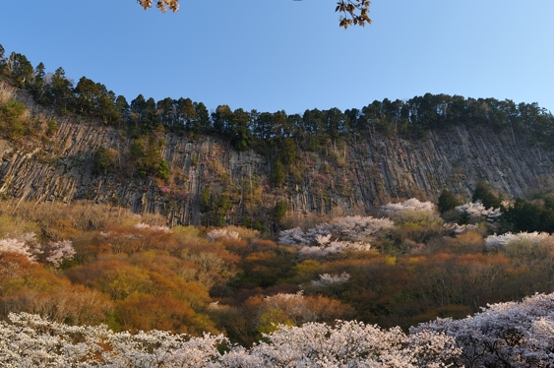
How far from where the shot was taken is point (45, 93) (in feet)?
207

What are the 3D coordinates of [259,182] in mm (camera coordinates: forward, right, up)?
(63416, -2556, -6)

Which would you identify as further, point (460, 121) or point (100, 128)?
point (460, 121)

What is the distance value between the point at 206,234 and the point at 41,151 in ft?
78.3

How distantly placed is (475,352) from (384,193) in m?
51.9

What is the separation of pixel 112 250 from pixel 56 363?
26.1m

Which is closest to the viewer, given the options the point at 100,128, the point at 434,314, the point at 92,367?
the point at 92,367

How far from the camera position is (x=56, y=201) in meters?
50.4

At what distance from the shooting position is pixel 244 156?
221 feet

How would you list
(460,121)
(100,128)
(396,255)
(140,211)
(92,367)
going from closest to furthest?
(92,367) → (396,255) → (140,211) → (100,128) → (460,121)

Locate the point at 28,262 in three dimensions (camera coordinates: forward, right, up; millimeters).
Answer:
(25781, -14420, -4513)

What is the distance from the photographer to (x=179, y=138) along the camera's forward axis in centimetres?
6732

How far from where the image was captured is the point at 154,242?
39.4 m

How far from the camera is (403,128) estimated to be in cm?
7412

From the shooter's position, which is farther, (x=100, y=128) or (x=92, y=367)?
(x=100, y=128)

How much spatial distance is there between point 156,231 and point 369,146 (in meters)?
39.4

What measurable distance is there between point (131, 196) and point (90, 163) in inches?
303

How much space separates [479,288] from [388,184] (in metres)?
39.4

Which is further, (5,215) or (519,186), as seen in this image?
(519,186)

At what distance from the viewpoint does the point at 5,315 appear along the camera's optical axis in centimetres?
1914

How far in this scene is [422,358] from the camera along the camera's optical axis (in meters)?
11.6

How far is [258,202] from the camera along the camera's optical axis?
59743 mm

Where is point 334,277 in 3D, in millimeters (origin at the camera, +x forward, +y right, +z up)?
(31360, 3710, -6332)
